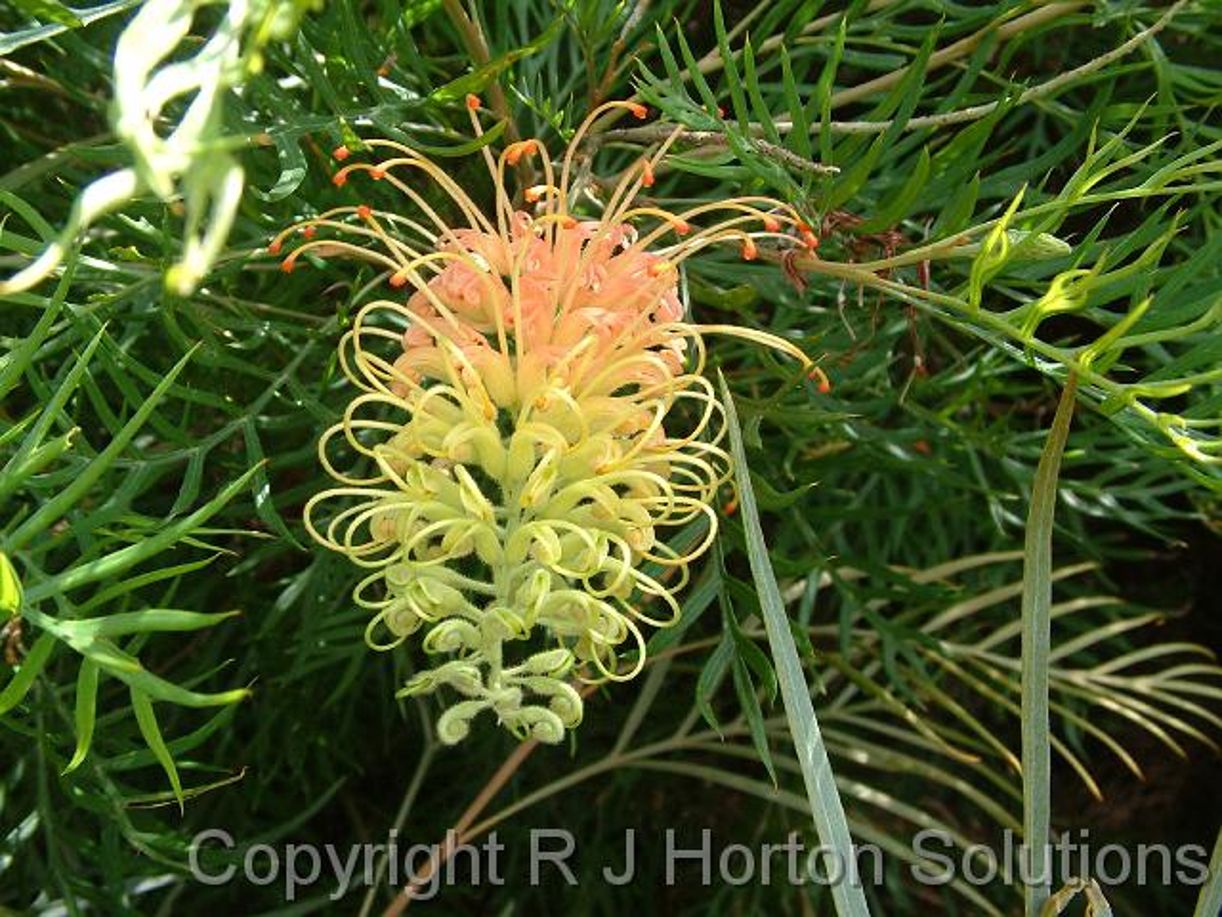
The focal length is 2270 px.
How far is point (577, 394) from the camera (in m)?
0.481
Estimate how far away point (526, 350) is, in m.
0.481
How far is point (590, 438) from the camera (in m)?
0.471
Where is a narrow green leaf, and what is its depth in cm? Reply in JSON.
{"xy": [138, 549], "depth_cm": 44.0}
